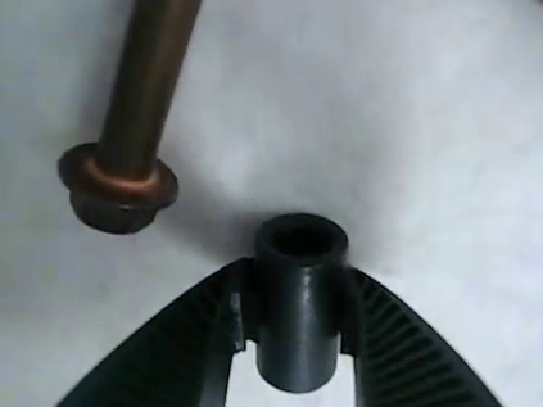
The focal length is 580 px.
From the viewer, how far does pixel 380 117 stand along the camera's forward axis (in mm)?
107

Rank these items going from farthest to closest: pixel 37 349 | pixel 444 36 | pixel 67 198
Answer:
pixel 37 349 > pixel 67 198 > pixel 444 36

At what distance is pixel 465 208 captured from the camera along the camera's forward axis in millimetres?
115

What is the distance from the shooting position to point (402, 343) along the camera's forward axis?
0.104 meters

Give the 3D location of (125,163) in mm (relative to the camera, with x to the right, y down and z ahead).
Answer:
(-26, -7, 107)

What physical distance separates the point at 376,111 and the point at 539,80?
0.029 metres

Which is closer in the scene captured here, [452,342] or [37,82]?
[37,82]

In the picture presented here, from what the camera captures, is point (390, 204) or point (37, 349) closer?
point (390, 204)

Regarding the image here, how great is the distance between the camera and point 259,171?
116 millimetres

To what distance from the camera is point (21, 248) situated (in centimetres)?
13.3

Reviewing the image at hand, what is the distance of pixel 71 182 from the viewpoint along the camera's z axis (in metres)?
0.108

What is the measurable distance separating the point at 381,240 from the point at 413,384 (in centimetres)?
3.5

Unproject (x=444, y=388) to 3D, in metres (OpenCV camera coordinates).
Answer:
(0.028, 0.030, 0.093)

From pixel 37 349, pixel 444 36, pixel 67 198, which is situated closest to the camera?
pixel 444 36

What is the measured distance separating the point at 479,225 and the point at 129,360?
7.2cm

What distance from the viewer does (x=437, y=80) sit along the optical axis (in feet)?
0.336

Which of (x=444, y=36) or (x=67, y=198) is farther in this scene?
(x=67, y=198)

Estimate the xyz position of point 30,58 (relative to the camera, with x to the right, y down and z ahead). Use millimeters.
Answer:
(-44, -26, 109)

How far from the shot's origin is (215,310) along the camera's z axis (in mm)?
113

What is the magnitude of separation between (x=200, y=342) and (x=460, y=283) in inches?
2.28

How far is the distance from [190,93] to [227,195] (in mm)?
23

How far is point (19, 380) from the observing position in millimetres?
158

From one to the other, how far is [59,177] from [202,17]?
4.0 centimetres
